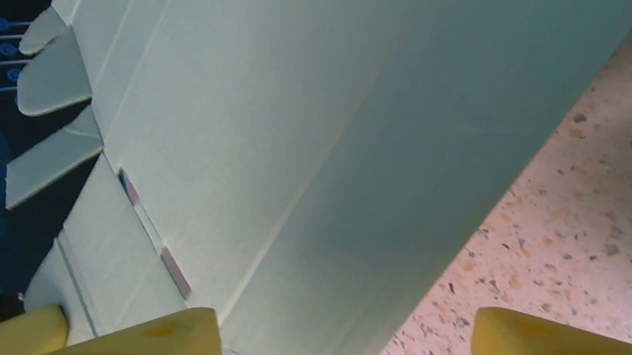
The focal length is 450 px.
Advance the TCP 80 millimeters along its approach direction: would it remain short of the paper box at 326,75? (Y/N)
N
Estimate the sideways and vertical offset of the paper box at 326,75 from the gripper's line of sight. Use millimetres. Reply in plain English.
Shift 5 millimeters to the left and 42 millimeters up.
